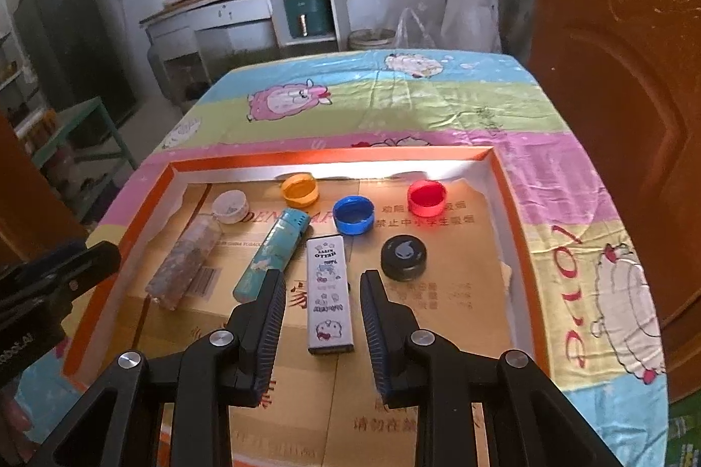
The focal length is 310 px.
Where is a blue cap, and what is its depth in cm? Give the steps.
Pixel: (354, 215)
Edge pixels: (333, 216), (374, 216)
Size in the image = 374 - 333 = 41 px
Real size ≈ 3.0 cm
Distance from the camera = focal length * real size / size in the image = 310 * 3.0 / 41 = 22.7 cm
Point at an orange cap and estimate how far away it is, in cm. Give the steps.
Pixel: (299, 189)
Edge pixels: (280, 194), (318, 188)
Size in the image = sqrt((318 - 280)^2 + (194 - 188)^2) = 38 px
Real size ≈ 3.2 cm
Distance from the camera = focal length * real size / size in the image = 310 * 3.2 / 38 = 26.1 cm
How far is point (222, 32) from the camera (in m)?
1.724
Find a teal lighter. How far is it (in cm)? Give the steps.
Pixel: (272, 253)
Edge pixels: (258, 248), (286, 266)
Size in the image = sqrt((286 - 258)^2 + (266 - 248)^2) = 33 px
Real size ≈ 2.2 cm
Distance from the camera = focal length * real size / size in the image = 310 * 2.2 / 33 = 20.7 cm
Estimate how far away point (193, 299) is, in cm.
19.9
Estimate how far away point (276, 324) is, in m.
0.094
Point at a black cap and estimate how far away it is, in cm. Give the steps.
Pixel: (403, 251)
Edge pixels: (380, 258), (427, 258)
Size in the image = 427 - 380 = 47 px
Real size ≈ 2.9 cm
Distance from the camera = focal length * real size / size in the image = 310 * 2.9 / 47 = 19.1 cm
